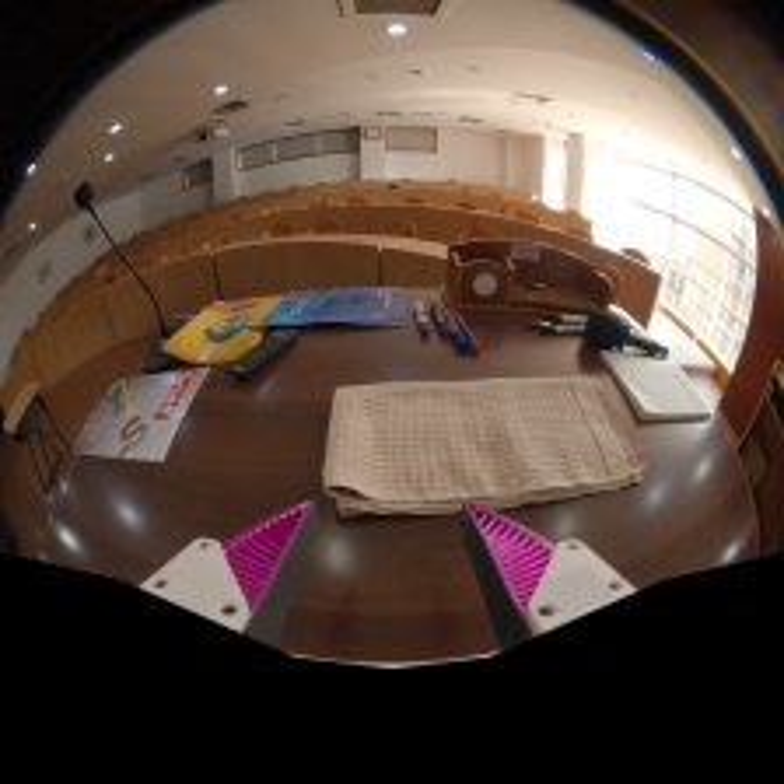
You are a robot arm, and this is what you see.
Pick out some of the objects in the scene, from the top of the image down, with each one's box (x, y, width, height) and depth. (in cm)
brown wooden desk organizer: [444, 238, 168, 74]; 56.7 cm
blue brochure: [262, 287, 144, 39]; 61.4 cm
yellow magazine: [161, 298, 119, 66]; 55.5 cm
marker pen: [413, 298, 17, 42]; 54.9 cm
black gooseneck microphone: [584, 312, 84, 48]; 48.4 cm
black remote control: [228, 329, 70, 49]; 48.2 cm
beige checkered cloth: [322, 378, 322, 140]; 31.7 cm

